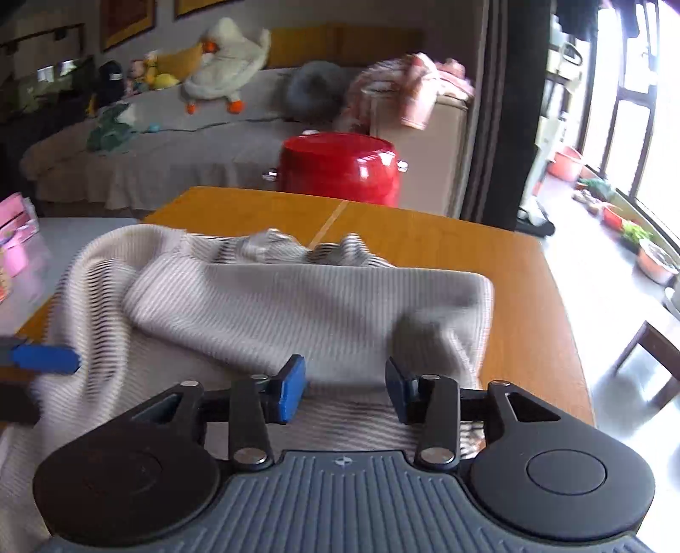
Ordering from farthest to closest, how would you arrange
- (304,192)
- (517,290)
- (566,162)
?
(566,162), (304,192), (517,290)

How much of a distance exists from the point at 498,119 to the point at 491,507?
3.556 feet

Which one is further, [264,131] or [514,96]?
[264,131]

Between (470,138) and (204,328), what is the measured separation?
2.885 feet

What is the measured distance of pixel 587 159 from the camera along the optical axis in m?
2.408

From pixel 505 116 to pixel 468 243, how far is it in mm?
1007

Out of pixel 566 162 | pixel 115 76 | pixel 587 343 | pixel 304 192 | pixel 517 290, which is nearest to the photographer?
pixel 517 290

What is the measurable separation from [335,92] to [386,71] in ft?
1.870

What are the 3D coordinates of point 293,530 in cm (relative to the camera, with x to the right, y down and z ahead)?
(-0.8, 3.8, 3.8)

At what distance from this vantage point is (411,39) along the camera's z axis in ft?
3.795

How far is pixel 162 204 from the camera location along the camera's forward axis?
1113mm

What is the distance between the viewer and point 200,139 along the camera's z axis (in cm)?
123.9

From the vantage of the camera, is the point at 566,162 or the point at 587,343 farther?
the point at 566,162

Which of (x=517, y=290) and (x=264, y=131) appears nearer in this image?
(x=517, y=290)

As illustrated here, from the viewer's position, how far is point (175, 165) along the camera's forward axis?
3.286 ft

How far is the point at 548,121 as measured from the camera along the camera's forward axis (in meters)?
1.194

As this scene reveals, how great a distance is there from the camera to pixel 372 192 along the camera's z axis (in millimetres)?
567

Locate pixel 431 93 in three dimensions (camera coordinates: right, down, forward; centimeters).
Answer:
(21.6, -47.6, 65.1)

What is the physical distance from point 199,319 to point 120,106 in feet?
7.475

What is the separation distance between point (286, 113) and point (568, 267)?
60.37 inches

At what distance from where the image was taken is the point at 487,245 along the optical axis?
13.02 inches

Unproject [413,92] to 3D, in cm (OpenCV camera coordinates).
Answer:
(16.9, -47.2, 64.8)

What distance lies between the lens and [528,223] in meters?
1.433
